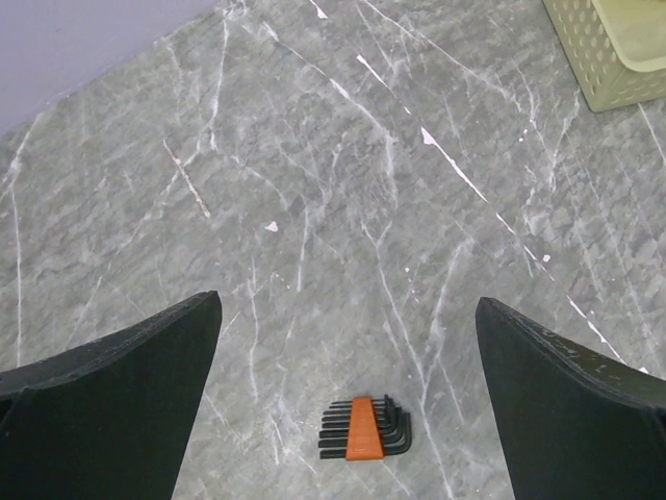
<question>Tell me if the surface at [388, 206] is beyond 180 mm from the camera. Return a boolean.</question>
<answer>True</answer>
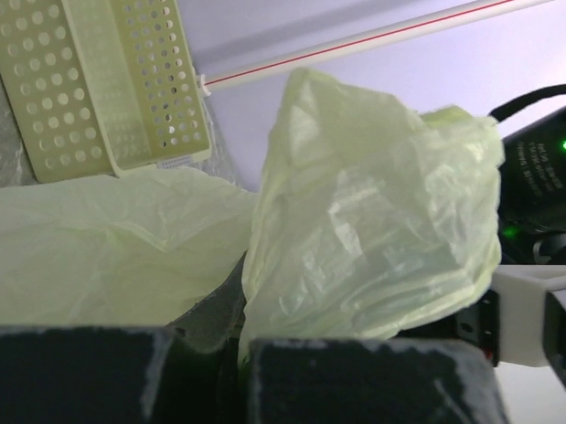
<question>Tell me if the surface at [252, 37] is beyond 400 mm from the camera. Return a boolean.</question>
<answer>True</answer>
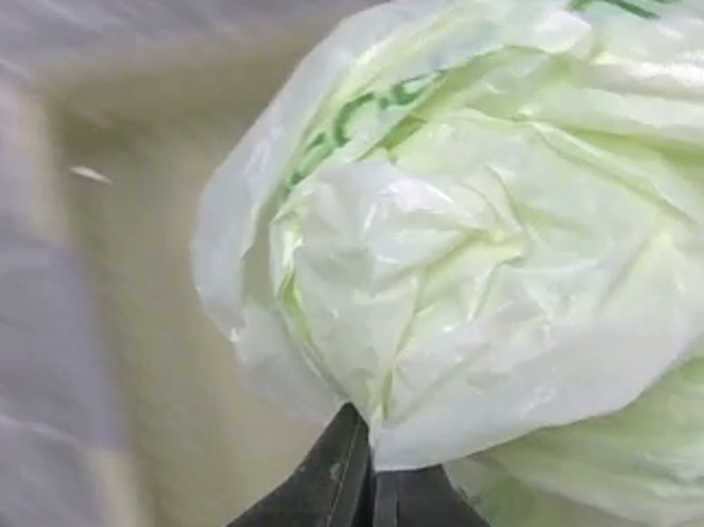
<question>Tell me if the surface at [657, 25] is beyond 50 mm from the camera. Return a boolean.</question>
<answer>True</answer>
